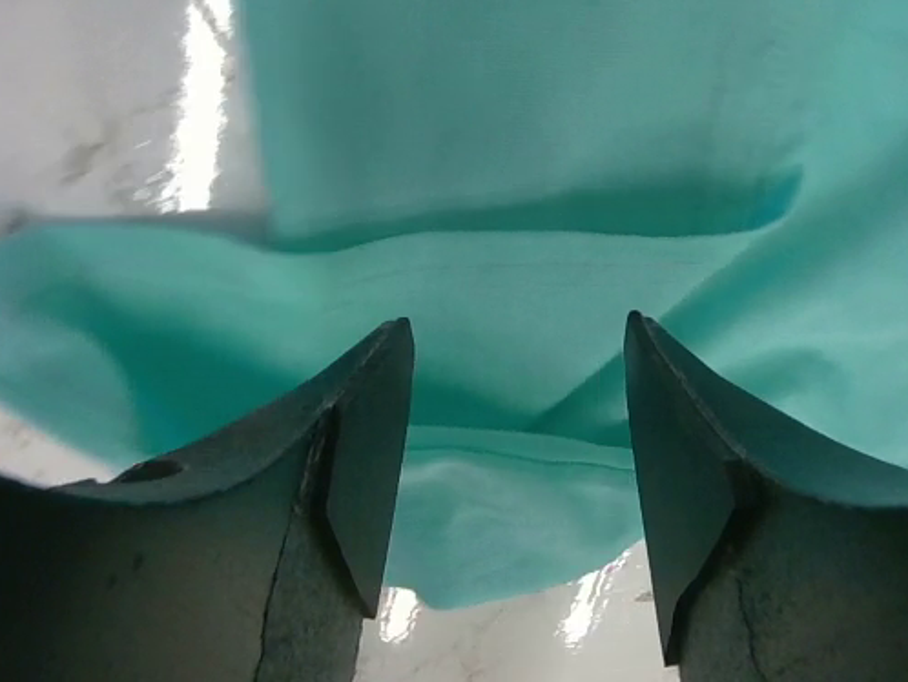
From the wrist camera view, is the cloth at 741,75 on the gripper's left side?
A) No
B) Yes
A)
